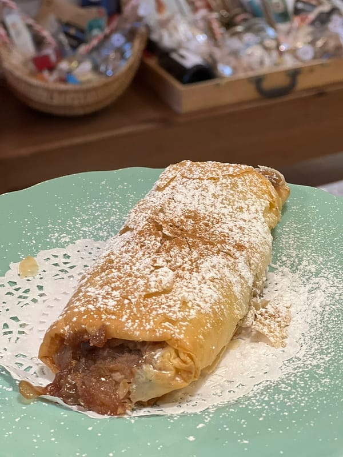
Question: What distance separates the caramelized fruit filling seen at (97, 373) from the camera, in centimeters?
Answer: roughly 35.7 cm

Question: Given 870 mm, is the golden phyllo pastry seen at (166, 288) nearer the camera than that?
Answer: yes

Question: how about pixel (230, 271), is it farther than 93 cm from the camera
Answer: no

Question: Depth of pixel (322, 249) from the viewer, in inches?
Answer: roughly 17.6 in

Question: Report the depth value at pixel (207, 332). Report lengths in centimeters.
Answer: roughly 36.2 cm

